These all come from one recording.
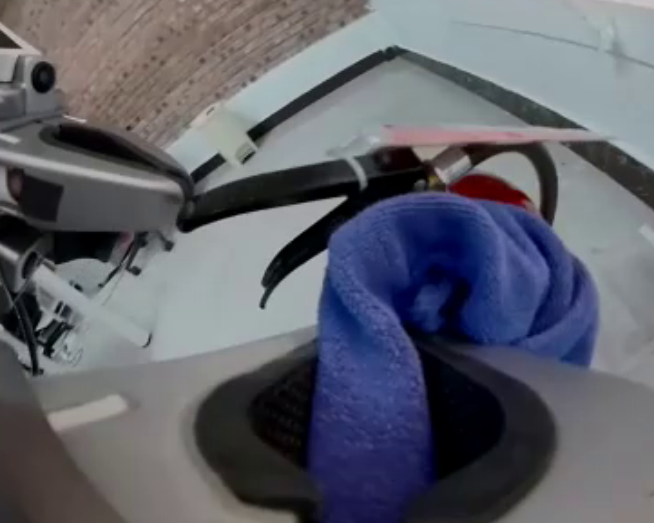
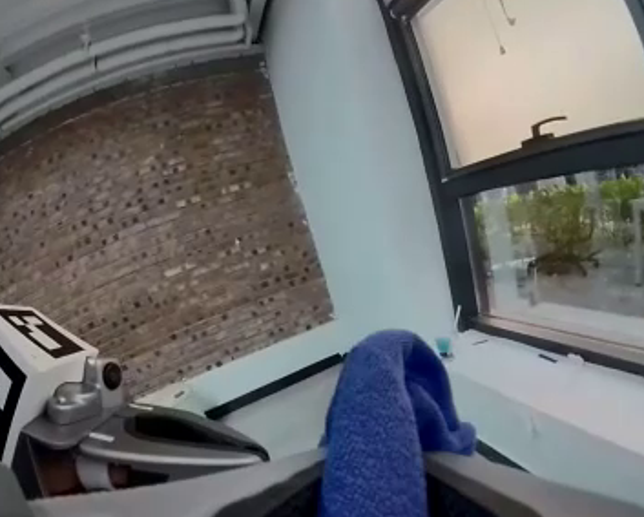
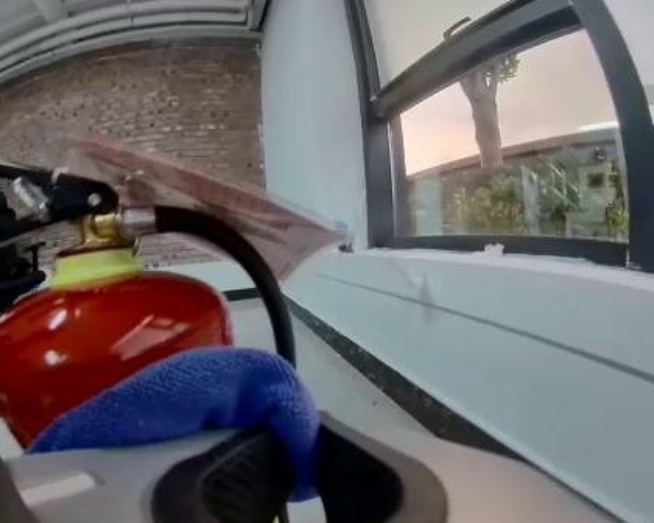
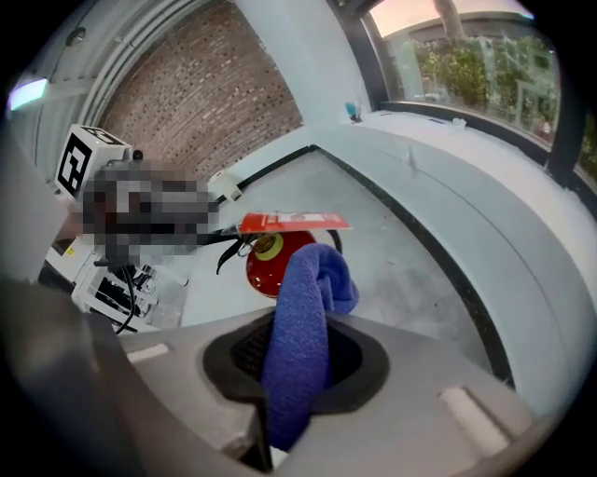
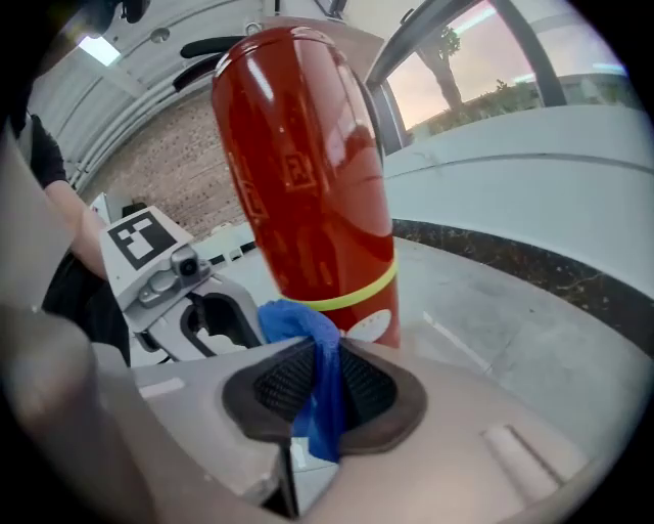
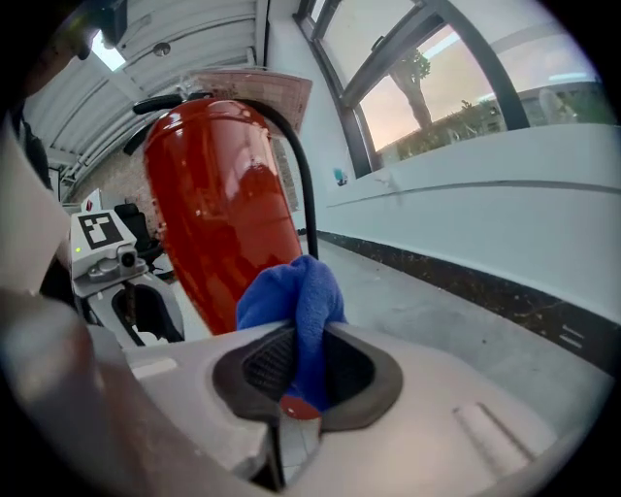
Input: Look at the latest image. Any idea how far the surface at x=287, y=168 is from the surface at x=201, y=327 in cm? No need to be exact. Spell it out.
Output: Two hundred two centimetres.
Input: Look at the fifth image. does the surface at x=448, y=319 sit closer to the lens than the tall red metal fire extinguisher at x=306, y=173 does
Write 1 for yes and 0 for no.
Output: 0
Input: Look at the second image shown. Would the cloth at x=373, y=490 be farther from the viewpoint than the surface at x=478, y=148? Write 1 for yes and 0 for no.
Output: 0
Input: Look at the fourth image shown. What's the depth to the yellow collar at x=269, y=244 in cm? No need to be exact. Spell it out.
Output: Twenty centimetres.
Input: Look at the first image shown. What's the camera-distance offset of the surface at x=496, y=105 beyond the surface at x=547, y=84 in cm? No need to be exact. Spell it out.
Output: Twenty-nine centimetres.
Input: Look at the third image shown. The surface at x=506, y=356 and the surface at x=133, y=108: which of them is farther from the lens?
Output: The surface at x=133, y=108.
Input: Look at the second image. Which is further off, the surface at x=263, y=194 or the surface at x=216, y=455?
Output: The surface at x=263, y=194.
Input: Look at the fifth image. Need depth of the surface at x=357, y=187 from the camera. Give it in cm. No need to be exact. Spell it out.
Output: Nine centimetres.
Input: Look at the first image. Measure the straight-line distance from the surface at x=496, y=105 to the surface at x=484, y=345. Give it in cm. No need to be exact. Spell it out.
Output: Ninety-seven centimetres.
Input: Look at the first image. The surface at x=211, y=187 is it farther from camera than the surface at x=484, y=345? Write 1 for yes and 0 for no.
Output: 1
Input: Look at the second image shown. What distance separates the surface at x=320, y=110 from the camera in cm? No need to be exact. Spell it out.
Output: One hundred forty centimetres.
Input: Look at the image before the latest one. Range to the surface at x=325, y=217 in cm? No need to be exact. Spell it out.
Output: Nine centimetres.
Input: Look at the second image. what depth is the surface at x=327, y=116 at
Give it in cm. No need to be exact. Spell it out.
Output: One hundred thirty-four centimetres.
